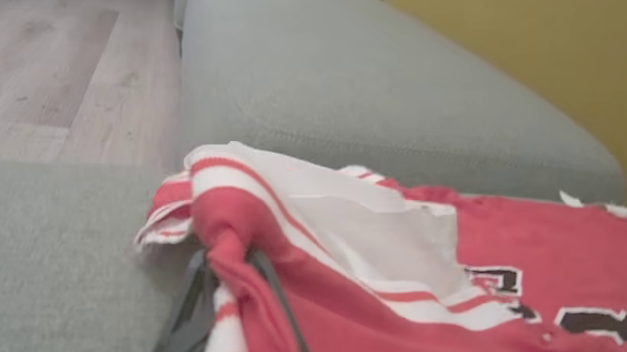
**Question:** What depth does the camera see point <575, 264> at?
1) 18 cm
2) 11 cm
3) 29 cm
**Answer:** 3) 29 cm

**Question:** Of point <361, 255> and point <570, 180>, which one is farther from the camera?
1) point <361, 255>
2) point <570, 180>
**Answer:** 2) point <570, 180>

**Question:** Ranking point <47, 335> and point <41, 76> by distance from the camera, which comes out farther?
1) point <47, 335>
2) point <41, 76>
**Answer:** 2) point <41, 76>

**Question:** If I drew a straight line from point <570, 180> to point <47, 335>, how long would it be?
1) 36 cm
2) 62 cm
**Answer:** 2) 62 cm

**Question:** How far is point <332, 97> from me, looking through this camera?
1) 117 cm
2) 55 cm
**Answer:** 2) 55 cm

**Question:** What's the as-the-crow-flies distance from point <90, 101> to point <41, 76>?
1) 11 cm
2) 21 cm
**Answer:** 2) 21 cm

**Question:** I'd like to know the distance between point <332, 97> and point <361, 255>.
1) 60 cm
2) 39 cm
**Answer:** 2) 39 cm

